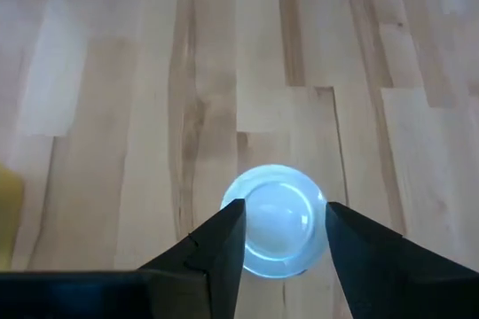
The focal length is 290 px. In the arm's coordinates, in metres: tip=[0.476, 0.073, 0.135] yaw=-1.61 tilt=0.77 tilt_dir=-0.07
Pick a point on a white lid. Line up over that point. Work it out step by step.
White lid: pixel (276, 225)
Going straight down, the gripper lands at: (285, 216)
Gap right in the picture ≈ -0.003 m
Gap up in the picture ≈ -0.004 m
Picture right, in the arm's axes = (cos(yaw), sin(yaw)) = (cos(-1.61), sin(-1.61)) = (-0.039, -0.999)
Picture up, in the arm's axes = (-sin(yaw), cos(yaw)) = (0.999, -0.039)
Move = gap right · picture right + gap up · picture up = -0.003 · (-0.039, -0.999) + (-0.004) · (0.999, -0.039) = (-0.004, 0.003) m
New position = tip + move = (0.476, 0.073) + (-0.004, 0.003) = (0.472, 0.076) m
Distance to move = √((-0.004)² + 0.003²) = 0.005 m
Already lined up (within 0.02 m)? 0.005 < 0.02, so yes
